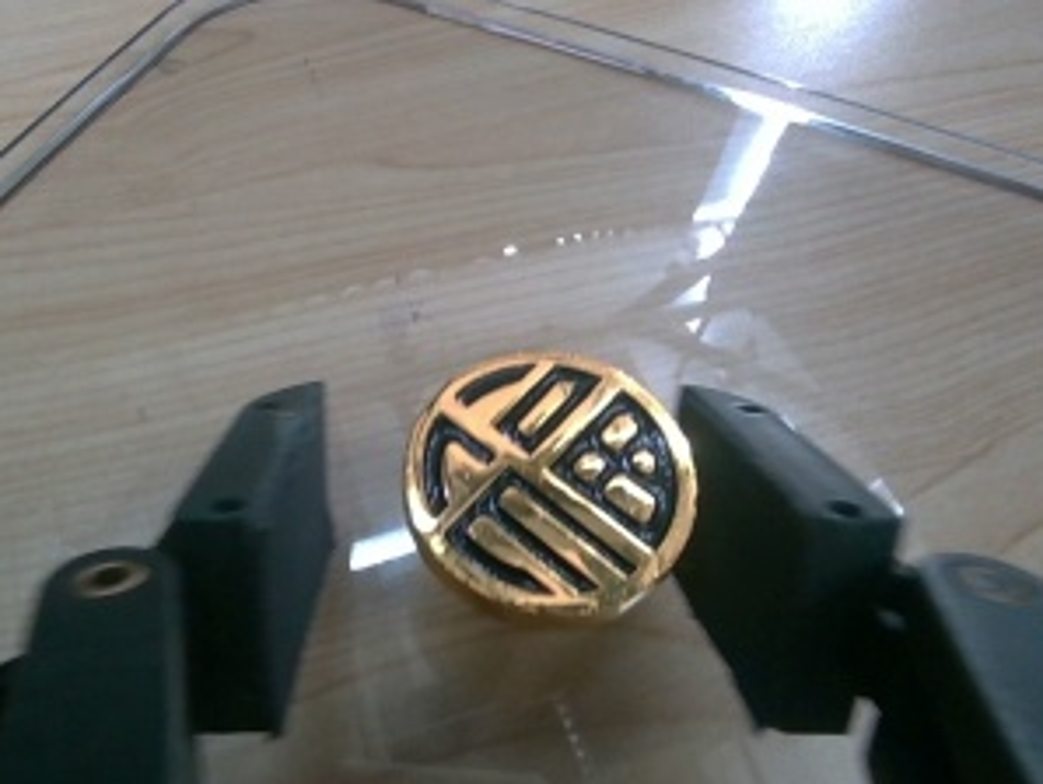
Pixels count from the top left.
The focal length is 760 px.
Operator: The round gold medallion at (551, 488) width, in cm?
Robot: I'd put it at 2.8 cm.
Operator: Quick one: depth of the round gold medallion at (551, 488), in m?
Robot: Depth: 0.076 m.
